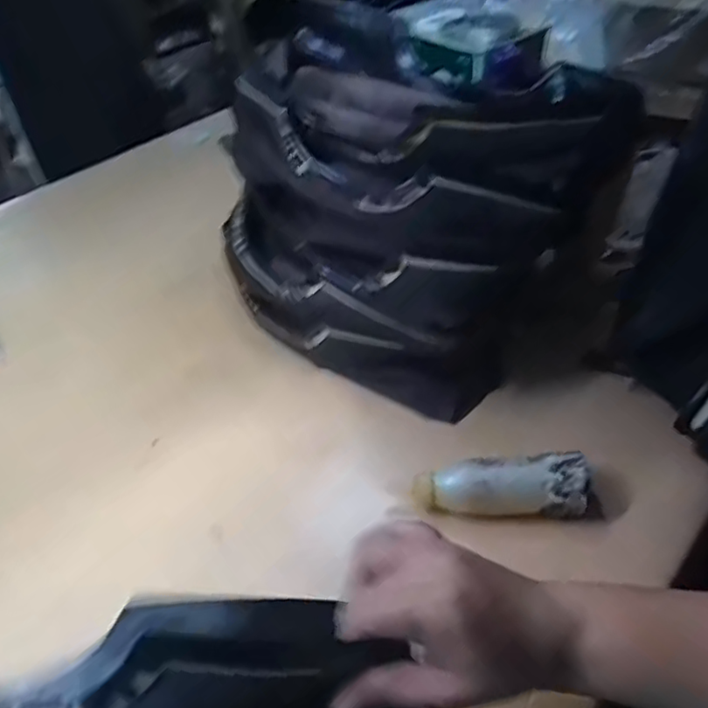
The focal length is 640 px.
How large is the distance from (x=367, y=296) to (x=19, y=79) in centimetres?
109.9

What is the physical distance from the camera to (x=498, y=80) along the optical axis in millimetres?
555

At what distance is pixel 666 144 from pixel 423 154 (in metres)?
0.415

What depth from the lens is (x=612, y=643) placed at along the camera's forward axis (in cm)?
30.4

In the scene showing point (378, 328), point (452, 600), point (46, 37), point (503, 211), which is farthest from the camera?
point (46, 37)

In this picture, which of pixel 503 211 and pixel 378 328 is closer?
pixel 503 211

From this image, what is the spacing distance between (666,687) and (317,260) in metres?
0.399

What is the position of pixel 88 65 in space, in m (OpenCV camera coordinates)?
(-0.519, -0.566, 1.249)

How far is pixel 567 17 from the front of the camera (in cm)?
70.4

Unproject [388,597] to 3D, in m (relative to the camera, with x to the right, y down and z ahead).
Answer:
(0.015, 0.105, 0.277)

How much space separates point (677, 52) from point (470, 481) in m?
0.458

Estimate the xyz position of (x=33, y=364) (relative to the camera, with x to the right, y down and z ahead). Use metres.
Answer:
(-0.324, 0.011, 0.644)

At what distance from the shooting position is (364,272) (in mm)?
536

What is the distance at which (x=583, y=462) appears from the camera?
0.470 meters

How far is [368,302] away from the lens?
529 mm

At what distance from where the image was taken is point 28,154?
1335 millimetres

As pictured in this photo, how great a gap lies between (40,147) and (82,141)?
0.092 metres

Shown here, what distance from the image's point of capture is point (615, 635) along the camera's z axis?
0.307 meters

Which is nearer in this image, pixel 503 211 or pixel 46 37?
pixel 503 211

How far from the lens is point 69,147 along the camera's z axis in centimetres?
132.7

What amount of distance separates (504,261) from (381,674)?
327 millimetres

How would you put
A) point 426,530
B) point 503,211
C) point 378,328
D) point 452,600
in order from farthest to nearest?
point 378,328 > point 503,211 > point 426,530 > point 452,600

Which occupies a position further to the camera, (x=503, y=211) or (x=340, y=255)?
(x=340, y=255)
